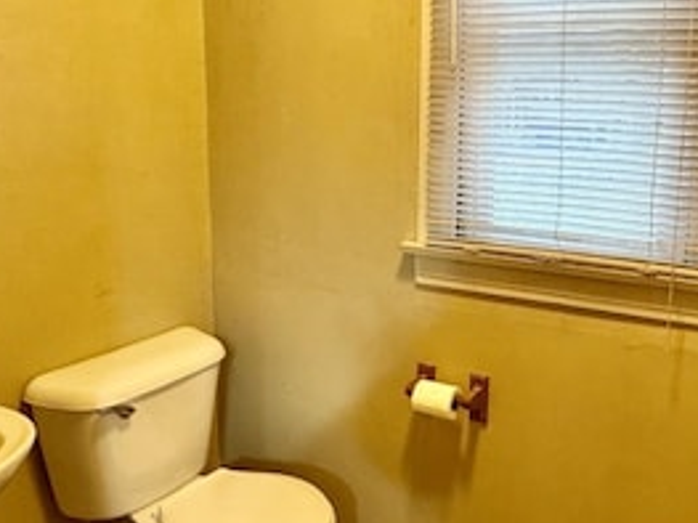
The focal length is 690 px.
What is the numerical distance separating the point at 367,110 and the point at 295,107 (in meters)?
0.22

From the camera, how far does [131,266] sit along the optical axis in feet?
6.24

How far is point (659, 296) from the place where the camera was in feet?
4.55

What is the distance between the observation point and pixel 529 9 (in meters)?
1.42

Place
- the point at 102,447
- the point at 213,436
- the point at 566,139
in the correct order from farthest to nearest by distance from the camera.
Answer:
the point at 213,436, the point at 102,447, the point at 566,139

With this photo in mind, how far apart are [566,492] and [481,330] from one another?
43 cm

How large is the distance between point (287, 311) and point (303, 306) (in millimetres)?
59

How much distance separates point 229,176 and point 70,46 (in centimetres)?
51

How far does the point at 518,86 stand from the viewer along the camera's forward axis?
1.47m

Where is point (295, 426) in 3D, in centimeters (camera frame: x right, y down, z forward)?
(-12, 45, 203)

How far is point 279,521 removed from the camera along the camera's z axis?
165cm

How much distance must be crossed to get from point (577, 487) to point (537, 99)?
903 millimetres

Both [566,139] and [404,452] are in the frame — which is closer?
[566,139]

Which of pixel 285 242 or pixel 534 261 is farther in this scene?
pixel 285 242

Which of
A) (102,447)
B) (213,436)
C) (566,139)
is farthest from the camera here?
(213,436)

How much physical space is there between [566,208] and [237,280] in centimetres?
101

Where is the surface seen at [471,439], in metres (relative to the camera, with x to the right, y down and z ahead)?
(0.32, 0.44, 1.72)

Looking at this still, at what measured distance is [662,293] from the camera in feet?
4.54

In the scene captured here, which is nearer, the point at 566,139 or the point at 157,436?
the point at 566,139

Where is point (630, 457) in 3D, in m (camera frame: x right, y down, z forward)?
(0.64, 0.44, 1.49)

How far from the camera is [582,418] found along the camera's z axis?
154 centimetres

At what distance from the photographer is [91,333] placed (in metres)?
1.84

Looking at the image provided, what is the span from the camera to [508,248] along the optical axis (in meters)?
1.54
